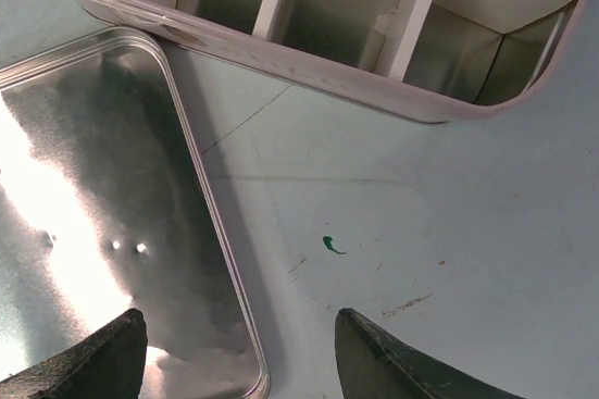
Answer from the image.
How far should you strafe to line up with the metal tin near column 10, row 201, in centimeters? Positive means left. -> 10.9
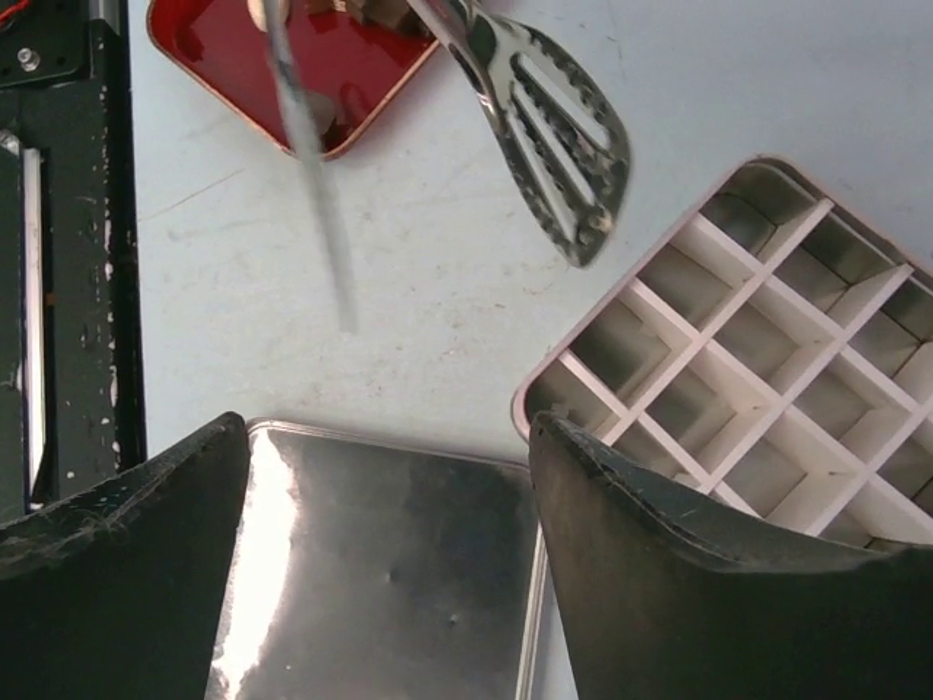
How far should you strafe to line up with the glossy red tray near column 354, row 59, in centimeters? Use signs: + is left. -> 2.1
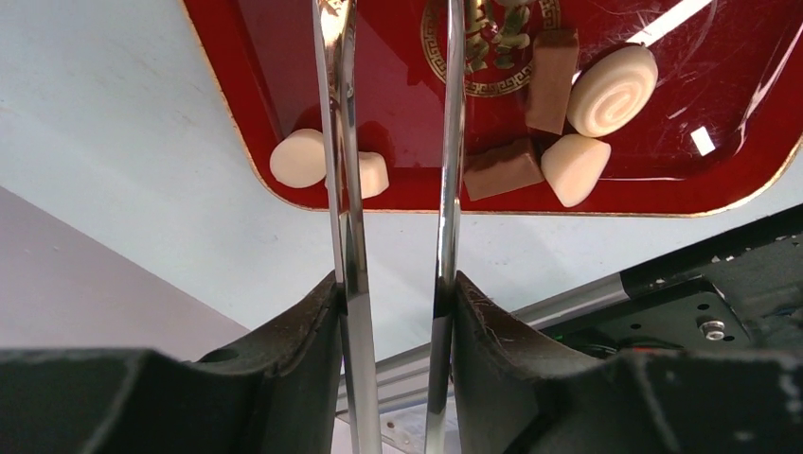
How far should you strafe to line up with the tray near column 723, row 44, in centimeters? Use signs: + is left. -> -12.5
